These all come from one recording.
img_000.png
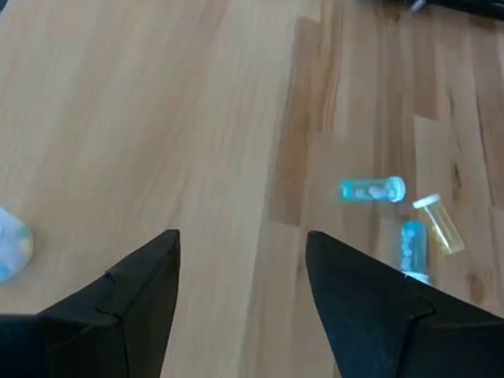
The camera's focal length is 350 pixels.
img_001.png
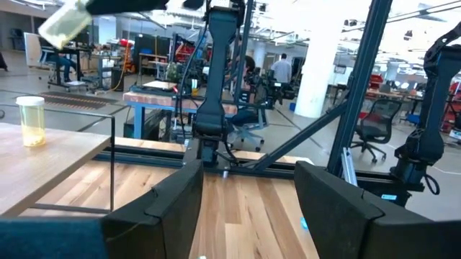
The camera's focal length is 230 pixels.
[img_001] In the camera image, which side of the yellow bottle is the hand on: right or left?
Right.

